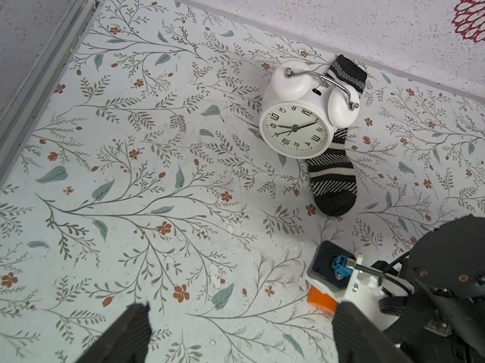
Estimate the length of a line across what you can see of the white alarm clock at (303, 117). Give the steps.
Actual size ~ 12.5 cm
Edge pixels: (286, 156), (324, 74)
Apparent size = sqrt((324 - 286)**2 + (156 - 74)**2) = 90 px
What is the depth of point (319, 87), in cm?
31.0
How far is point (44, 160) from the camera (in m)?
0.321
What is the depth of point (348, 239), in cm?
37.2
